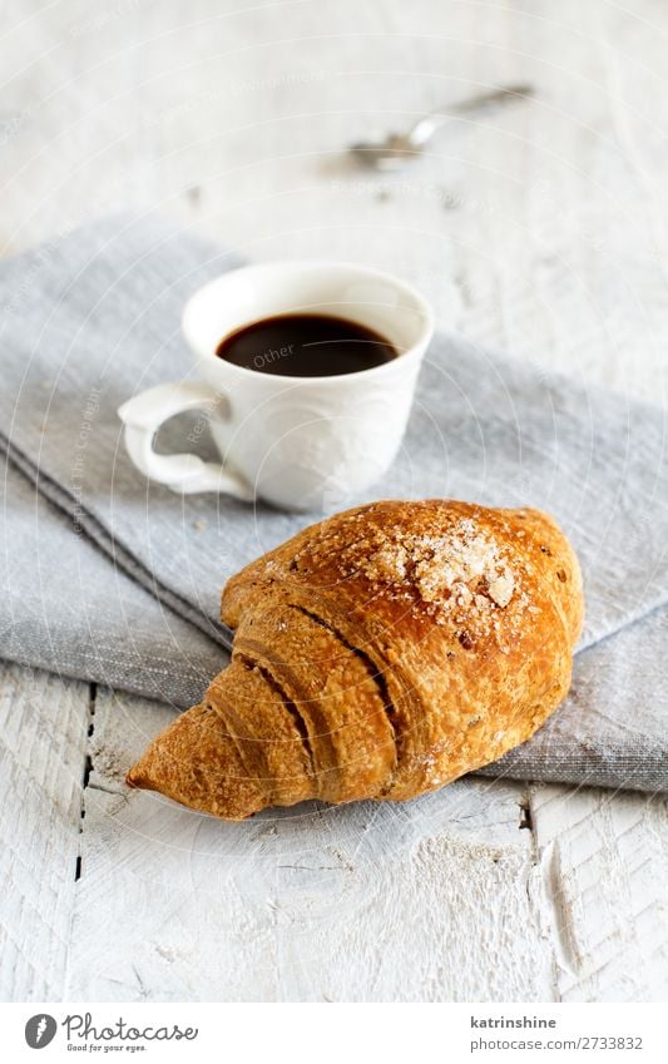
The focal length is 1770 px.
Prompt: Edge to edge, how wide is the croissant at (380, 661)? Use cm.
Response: 7.5

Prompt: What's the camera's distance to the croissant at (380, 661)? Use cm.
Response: 45.4

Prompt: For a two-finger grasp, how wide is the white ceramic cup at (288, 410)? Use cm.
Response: 7.9

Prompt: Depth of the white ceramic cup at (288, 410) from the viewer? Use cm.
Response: 53.8

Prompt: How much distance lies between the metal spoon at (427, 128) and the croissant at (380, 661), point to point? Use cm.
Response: 41.1

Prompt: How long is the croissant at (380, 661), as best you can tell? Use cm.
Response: 13.0

